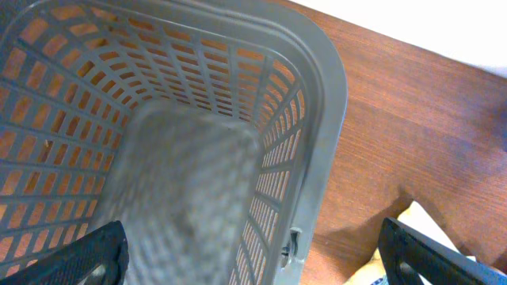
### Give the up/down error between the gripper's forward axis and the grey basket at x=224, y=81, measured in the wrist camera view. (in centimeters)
Up by 0.4 cm

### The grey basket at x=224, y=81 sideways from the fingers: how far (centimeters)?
Left by 3.5 cm

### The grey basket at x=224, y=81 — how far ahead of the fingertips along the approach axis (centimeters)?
23.2 cm

